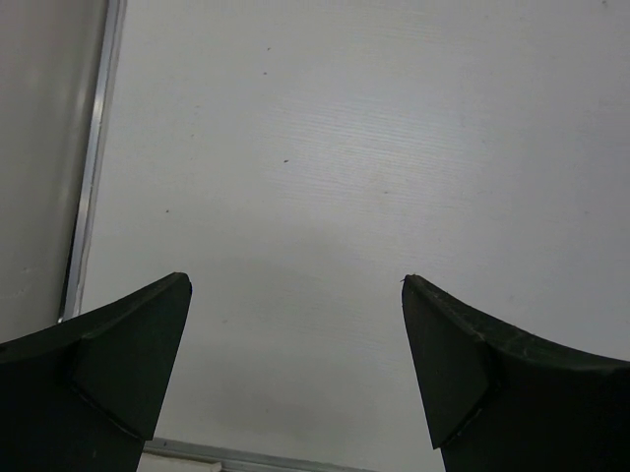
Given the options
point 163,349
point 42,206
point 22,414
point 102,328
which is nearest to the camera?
point 22,414

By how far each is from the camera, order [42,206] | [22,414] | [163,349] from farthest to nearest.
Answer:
[42,206], [163,349], [22,414]

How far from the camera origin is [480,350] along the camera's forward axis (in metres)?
0.08

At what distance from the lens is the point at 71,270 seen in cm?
41.6

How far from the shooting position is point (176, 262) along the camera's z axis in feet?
1.34

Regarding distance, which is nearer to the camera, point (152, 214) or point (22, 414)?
point (22, 414)

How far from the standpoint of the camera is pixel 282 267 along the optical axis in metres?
0.41

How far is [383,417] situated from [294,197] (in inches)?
9.89

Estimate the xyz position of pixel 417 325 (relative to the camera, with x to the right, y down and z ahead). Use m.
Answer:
(0.037, 0.029, 0.129)

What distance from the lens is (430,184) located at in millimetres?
405

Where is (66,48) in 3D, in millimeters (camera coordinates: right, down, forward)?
(-251, -199, 398)

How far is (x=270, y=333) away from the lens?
40.8 cm

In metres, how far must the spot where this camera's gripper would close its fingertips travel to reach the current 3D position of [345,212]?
0.27

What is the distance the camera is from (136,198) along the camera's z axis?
410mm

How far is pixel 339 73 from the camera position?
1.331 feet

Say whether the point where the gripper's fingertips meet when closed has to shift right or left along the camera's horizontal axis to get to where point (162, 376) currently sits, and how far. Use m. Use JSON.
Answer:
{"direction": "left", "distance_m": 0.042}

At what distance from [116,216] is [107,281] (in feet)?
0.23

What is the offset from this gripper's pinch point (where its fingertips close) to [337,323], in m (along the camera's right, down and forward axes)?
(0.036, 0.071, 0.258)

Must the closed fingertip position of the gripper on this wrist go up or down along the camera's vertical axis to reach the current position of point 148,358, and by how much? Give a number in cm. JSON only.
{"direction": "down", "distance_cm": 1.9}

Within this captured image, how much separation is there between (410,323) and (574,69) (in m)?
0.42

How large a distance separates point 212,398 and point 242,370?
0.04 meters

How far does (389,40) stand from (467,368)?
401mm

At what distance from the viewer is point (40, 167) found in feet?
1.29

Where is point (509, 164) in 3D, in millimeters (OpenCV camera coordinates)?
(212, -79, 404)

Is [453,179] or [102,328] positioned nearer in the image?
[102,328]

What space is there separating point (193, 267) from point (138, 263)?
6.0 centimetres
